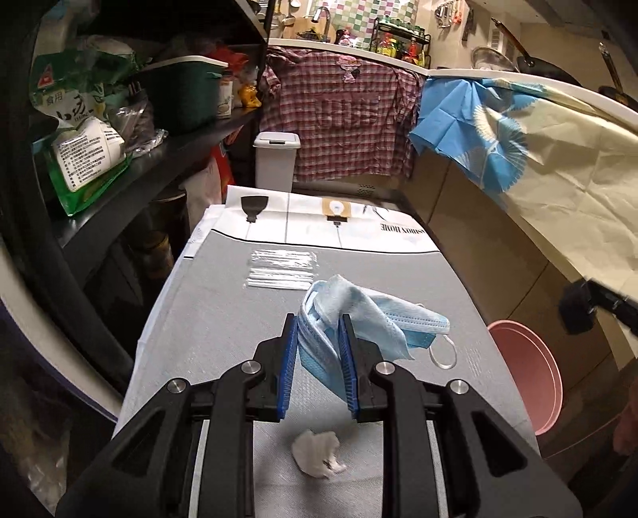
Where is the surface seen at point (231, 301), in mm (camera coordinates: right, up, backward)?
(-111, -52, -293)

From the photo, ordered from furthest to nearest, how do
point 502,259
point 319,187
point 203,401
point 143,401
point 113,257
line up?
point 319,187
point 502,259
point 113,257
point 143,401
point 203,401

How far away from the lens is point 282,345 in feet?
0.31

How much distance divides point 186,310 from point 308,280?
0.565ft

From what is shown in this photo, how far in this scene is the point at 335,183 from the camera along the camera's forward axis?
131.6 centimetres

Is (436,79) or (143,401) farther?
(436,79)

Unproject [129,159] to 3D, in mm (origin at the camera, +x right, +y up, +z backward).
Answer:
(-255, 134, -235)

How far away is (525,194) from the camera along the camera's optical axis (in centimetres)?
44.0

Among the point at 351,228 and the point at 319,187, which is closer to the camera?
the point at 351,228

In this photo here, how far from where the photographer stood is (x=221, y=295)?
295mm

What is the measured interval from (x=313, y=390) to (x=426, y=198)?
1.06 m

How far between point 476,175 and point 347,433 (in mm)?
792

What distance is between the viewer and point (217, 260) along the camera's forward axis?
33.6 centimetres

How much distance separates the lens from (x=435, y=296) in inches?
13.84

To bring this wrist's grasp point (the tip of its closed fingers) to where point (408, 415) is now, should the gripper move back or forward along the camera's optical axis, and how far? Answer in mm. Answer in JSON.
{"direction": "back", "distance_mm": 77}

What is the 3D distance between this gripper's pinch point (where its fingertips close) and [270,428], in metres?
0.14

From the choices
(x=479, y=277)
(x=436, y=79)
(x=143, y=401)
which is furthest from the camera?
(x=436, y=79)

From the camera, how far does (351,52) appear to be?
84.2 centimetres

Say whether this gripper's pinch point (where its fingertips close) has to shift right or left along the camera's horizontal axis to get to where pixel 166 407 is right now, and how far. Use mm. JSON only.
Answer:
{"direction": "left", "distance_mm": 45}

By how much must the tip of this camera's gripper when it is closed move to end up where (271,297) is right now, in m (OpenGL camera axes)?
(-0.062, -0.014, -0.183)

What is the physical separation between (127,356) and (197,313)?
0.10m

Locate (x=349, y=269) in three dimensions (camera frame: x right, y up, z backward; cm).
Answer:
(4.6, -1.5, -38.2)

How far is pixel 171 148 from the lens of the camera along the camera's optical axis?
31.0cm

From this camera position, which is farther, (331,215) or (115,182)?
(331,215)

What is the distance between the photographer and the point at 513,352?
386 millimetres

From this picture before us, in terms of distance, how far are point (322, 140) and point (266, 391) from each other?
4.026 feet

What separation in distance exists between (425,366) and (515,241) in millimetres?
552
